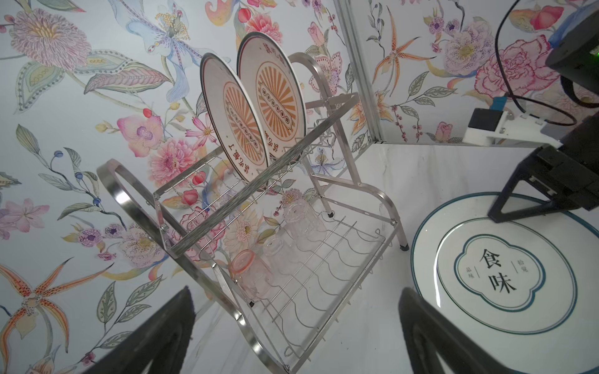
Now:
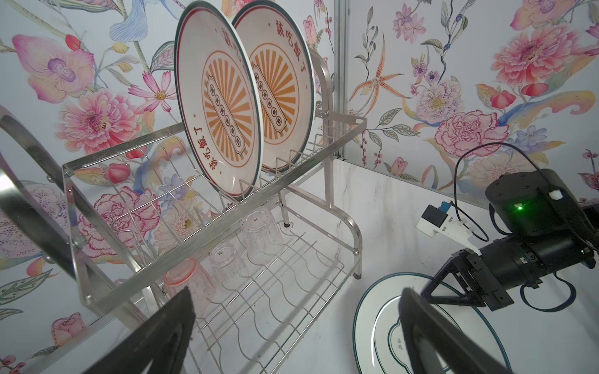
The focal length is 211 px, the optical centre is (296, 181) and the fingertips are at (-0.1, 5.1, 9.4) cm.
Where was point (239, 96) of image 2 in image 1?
[246, 109]
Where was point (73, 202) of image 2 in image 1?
[162, 214]
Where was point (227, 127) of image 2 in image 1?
[247, 136]
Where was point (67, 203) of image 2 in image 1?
[158, 216]
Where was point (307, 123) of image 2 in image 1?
[302, 112]
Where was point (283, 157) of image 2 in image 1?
[289, 145]
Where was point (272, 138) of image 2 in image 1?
[287, 136]
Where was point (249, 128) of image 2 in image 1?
[257, 130]
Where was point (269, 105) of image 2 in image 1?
[277, 110]
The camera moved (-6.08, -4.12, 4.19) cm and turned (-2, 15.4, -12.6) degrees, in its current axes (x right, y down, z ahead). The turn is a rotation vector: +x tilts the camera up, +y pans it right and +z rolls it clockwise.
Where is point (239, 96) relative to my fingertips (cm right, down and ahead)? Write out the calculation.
Same point in image 1: (246, 109)
Lens distortion: small
With the camera's turn undone = (246, 109) rotated by (2, -15.4, 12.6) degrees = (200, 76)
Shift in x = 200 - 239 = -39 px
Pixels from centre = 200 - 296 = -96 px
Depth = (focal length * move right - pixels from centre * move ahead) / shift = (211 * (-6.08) - (-96) * 4.19) / (-39) = (-1282.88 - (-402.24)) / (-39) = -880.64 / (-39) = 22.6 cm
Right of the camera ~ -6.1 cm
Down from the camera ~ -8.6 cm
Offset = (right, down, depth) - fingertips = (-6.1, -8.6, 22.6) - (-0.1, 5.1, 9.4) = (-6.0, -13.7, 13.2) cm
Would closing now pinch that exact spot? no
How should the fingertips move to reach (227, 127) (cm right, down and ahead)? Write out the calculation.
Same point in image 1: (247, 136)
Lens distortion: small
With the camera's turn undone = (247, 136) rotated by (2, -15.4, 12.6) degrees = (195, 106)
Shift in x = 195 - 227 = -32 px
Pixels from centre = 195 - 296 = -101 px
Depth = (focal length * move right - pixels from centre * move ahead) / shift = (211 * (-6.08) - (-101) * 4.19) / (-32) = (-1282.88 - (-423.19)) / (-32) = -859.69 / (-32) = 26.9 cm
Right of the camera ~ -8.8 cm
Down from the camera ~ -6.4 cm
Offset = (right, down, depth) - fingertips = (-8.8, -6.4, 26.9) - (-0.1, 5.1, 9.4) = (-8.7, -11.5, 17.5) cm
Would closing now pinch that exact spot? no
